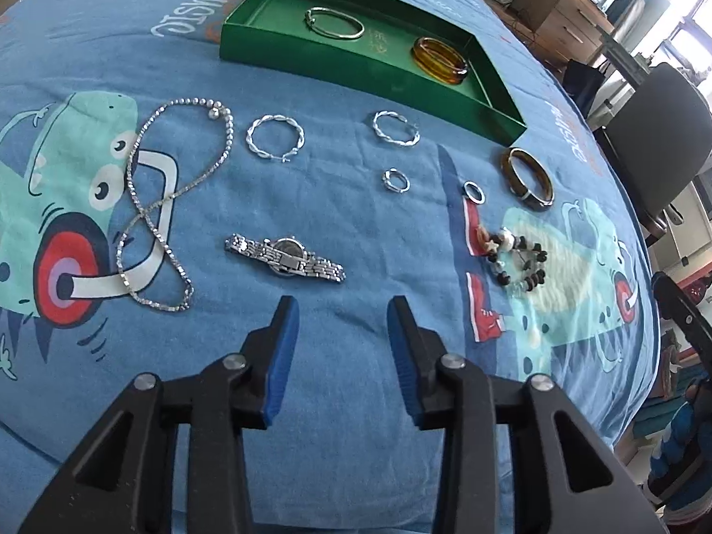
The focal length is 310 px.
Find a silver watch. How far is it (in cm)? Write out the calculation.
Position in the image: (285, 256)
Endpoints: (225, 248), (330, 261)
Span in pixels = sqrt((330 - 225)**2 + (261 - 248)**2) = 106 px
Actual span ~ 6.0 cm
Distance from the camera = focal length * actual span / span in pixels = 310 * 6.0 / 106 = 17.5 cm
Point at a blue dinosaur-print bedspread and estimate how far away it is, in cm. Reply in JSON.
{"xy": [324, 453], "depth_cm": 12.7}
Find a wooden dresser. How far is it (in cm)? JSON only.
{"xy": [551, 15], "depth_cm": 110.4}
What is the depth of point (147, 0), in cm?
24.2
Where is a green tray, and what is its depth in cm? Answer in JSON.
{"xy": [266, 31], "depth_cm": 19.6}
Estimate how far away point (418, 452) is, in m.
0.139
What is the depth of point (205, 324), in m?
0.140
